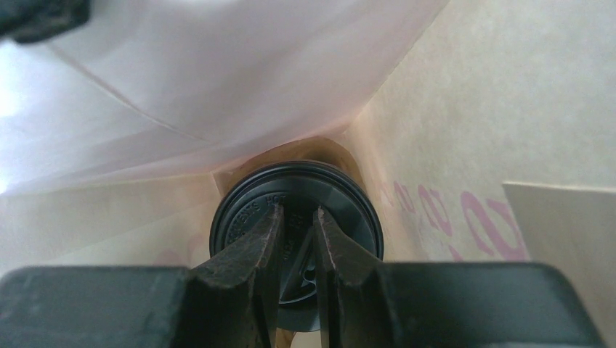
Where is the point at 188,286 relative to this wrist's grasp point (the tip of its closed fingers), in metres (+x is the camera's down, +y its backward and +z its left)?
(-0.005, 0.113, 0.011)

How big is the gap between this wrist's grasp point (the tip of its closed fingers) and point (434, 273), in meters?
0.12

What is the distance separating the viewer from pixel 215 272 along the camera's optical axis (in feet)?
0.25

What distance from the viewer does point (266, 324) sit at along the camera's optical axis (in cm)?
8.6

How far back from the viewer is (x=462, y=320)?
3.1 cm

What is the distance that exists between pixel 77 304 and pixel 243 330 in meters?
0.03

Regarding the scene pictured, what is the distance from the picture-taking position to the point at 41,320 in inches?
1.21

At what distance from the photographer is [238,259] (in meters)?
0.09

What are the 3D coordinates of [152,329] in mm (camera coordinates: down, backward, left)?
(15, -30, 15)

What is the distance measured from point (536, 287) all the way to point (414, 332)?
0.01 meters

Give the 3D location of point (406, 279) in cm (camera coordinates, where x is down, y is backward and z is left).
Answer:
(1.1, -3.4, -1.1)

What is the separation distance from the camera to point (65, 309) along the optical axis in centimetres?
3.1

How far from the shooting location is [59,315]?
0.101ft

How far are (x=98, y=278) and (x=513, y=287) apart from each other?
0.04 metres

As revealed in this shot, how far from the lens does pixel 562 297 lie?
1.29 inches

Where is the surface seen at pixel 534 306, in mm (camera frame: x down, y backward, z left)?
(13, -32, -24)

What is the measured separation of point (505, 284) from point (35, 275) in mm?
51

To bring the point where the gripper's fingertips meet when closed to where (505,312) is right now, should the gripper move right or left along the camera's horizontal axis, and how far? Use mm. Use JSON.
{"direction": "right", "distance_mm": 23}

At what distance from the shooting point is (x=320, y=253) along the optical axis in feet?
0.34

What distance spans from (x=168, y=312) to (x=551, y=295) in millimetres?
40
